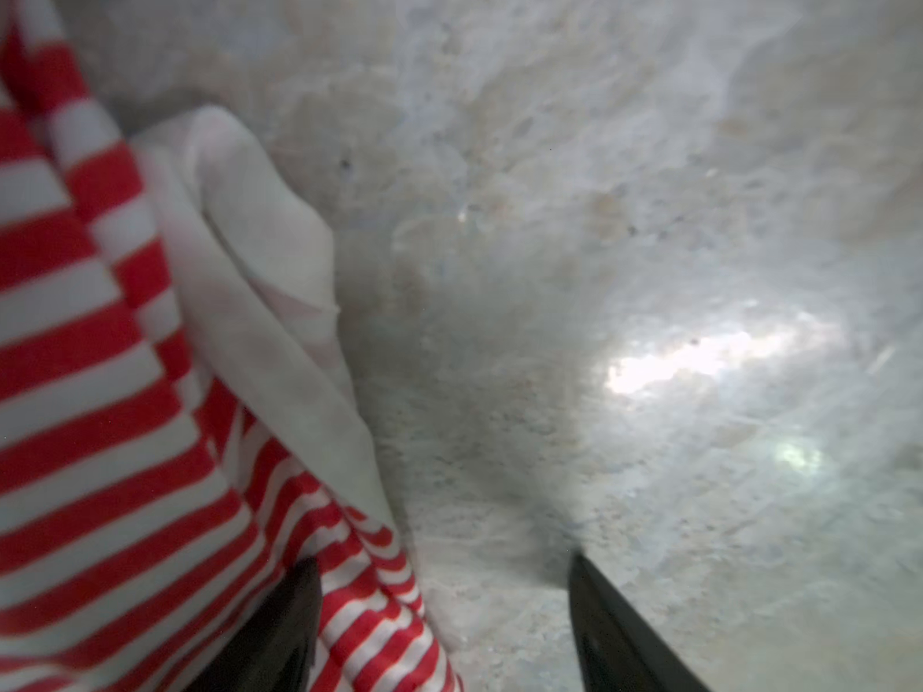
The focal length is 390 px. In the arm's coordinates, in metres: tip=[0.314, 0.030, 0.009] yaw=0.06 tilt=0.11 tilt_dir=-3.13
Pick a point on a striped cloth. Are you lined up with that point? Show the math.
Striped cloth: at (94, 551)
Where the gripper would land: (442, 564)
Error right in the picture ≈ -0.046 m
Error up in the picture ≈ 0.040 m
Picture right, in the arm's axes = (cos(yaw), sin(yaw)) = (cos(0.06), sin(0.06)) = (0.998, 0.060)
Picture up, in the arm's axes = (-sin(yaw), cos(yaw)) = (-0.060, 0.998)
Move = error right × picture right + error up × picture up = -0.046 × (0.998, 0.060) + 0.040 × (-0.060, 0.998) = (-0.048, 0.037) m
Target = tip + move = (0.314, 0.030) + (-0.048, 0.037) = (0.266, 0.067) m
Length of the move = √((-0.048)² + 0.037²) = 0.061 m
Lined up (within 0.02 m)? 0.061 ≥ 0.02, so no
